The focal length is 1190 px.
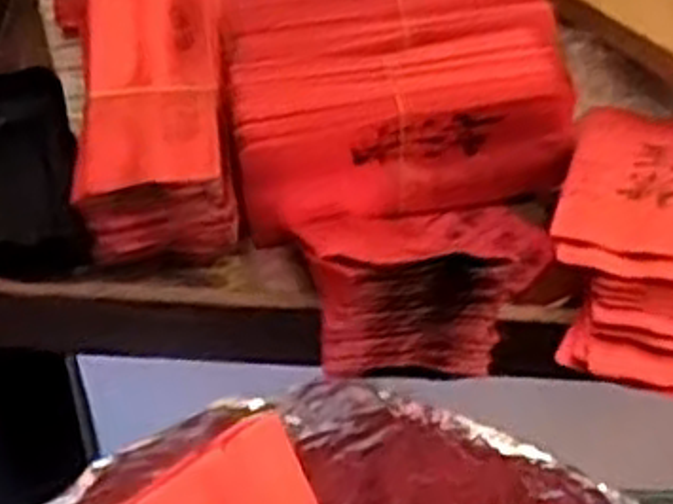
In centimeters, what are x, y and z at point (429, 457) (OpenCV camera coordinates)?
(3.8, 8.3, 47.5)

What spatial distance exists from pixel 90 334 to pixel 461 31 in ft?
0.70

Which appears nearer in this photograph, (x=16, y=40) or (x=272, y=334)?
(x=272, y=334)

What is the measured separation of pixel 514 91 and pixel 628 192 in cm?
6.6

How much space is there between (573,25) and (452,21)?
111mm

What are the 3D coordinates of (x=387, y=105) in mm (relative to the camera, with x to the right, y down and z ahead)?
(22, -62, 513)

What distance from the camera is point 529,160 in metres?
0.54

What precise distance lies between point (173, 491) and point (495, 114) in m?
0.30

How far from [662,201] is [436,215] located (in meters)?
0.10

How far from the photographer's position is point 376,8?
56.6 centimetres

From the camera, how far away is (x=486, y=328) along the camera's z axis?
393 millimetres

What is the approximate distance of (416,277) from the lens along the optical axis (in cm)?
38.8

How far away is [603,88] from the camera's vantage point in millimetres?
610

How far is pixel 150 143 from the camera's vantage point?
51.4 centimetres

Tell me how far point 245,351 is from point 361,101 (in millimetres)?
117

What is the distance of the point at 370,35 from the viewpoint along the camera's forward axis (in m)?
0.56

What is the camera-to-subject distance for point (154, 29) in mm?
572

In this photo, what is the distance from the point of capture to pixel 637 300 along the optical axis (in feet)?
1.47

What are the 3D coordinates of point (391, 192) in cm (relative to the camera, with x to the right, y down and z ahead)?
(2.5, -2.6, 53.2)
